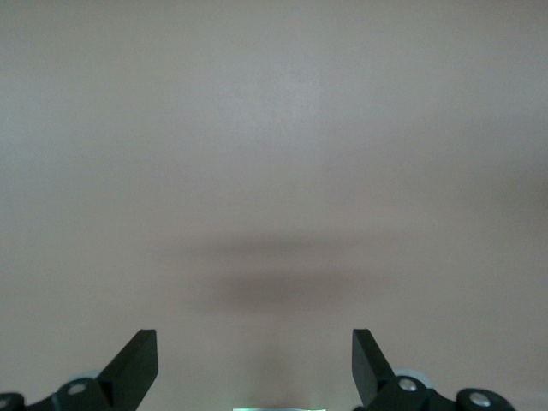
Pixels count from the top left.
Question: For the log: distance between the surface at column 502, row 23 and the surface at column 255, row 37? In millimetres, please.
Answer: approx. 400 mm

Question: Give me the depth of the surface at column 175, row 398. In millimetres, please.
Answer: approx. 660 mm

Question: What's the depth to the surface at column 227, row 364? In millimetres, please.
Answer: approx. 645 mm

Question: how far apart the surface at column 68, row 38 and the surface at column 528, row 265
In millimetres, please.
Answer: approx. 897 mm

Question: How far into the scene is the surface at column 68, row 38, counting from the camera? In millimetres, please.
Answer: approx. 554 mm

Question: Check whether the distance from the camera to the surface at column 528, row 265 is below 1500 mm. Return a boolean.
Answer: true

